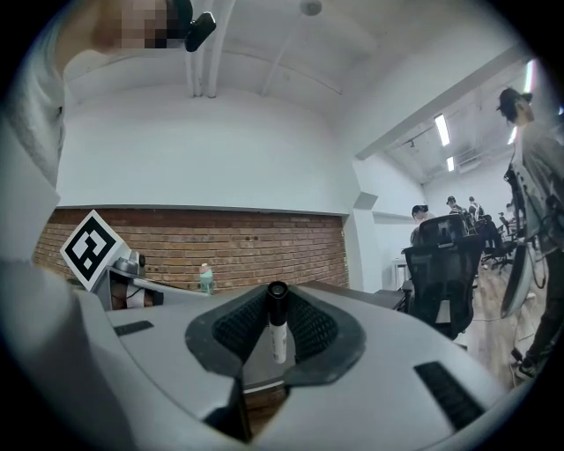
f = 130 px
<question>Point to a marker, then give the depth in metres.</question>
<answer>column 278, row 325, 0.105 m</answer>
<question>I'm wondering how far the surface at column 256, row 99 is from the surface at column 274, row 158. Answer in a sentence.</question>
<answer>The surface at column 256, row 99 lies at a distance from the surface at column 274, row 158 of about 0.987 m.</answer>
